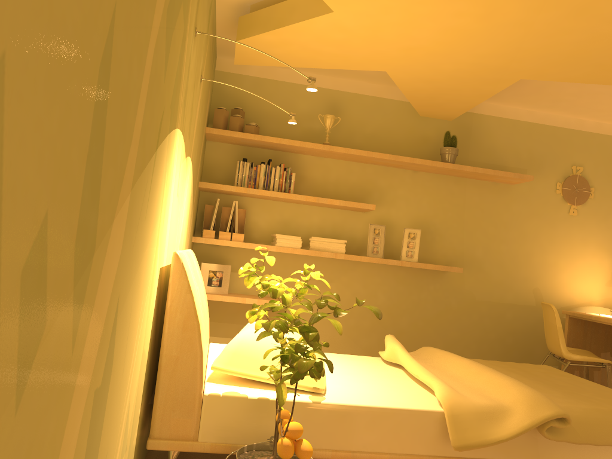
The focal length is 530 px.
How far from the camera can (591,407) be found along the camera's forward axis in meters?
2.25

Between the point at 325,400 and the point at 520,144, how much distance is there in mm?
3378

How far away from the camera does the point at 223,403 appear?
1.96 m

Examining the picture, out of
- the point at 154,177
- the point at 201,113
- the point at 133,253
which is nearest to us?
the point at 133,253

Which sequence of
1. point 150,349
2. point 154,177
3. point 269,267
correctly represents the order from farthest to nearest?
point 269,267
point 150,349
point 154,177

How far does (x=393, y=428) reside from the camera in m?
2.06

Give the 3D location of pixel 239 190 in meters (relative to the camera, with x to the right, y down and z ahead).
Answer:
(-0.48, -0.28, 3.87)

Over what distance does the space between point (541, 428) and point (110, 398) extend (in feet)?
5.34

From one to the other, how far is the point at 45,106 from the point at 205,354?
1.74 m

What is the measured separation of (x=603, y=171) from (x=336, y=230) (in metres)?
2.47

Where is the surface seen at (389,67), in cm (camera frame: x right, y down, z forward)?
(52, -101, 331)

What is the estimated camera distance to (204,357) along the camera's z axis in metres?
2.03

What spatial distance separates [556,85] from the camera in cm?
394

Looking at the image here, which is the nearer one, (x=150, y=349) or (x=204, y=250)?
(x=150, y=349)

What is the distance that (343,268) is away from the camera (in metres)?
4.29

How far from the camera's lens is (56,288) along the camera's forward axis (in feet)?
2.31

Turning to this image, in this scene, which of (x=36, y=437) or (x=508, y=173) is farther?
(x=508, y=173)

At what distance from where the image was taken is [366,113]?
14.3 ft

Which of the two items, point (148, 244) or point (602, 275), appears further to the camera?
point (602, 275)

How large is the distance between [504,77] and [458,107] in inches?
27.6

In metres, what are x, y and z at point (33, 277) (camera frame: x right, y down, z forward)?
(-0.31, 0.06, 0.61)

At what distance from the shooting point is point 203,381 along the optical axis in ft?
6.46

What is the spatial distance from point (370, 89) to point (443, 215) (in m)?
1.21
